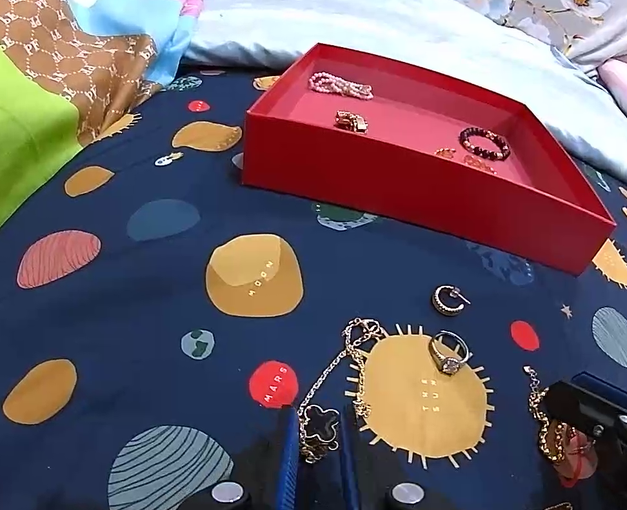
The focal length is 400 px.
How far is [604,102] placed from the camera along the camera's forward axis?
832mm

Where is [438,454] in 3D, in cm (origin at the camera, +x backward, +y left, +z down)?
(-13.6, -5.0, 7.7)

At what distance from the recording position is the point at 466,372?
0.168 metres

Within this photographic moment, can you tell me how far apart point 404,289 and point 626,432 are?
0.128m

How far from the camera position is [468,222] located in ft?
0.750

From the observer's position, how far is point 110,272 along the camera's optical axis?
17.5 cm

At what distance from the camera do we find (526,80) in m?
0.604

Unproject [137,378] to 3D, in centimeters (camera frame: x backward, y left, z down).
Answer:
(-13.8, 6.9, 4.6)

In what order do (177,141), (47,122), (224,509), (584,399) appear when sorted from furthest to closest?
(177,141), (47,122), (584,399), (224,509)

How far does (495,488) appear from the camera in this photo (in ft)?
0.416

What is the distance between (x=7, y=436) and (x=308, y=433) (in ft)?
0.392

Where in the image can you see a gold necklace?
(355, 345)

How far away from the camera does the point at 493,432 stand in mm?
146

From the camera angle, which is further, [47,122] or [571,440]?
[47,122]

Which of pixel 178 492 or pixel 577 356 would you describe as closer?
pixel 178 492

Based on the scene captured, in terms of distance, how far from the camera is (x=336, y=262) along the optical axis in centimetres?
20.2

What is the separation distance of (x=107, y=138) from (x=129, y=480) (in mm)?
262

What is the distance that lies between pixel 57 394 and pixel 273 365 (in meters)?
0.090
